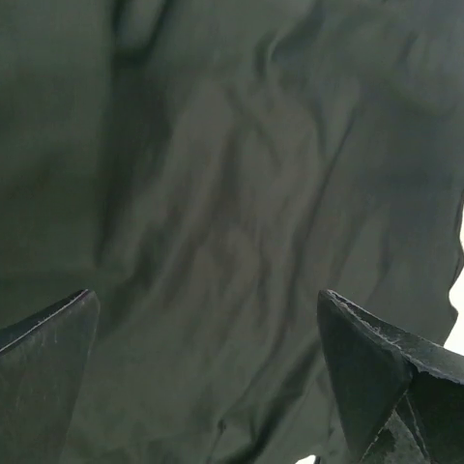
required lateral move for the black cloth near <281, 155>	right
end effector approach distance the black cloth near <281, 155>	159 mm
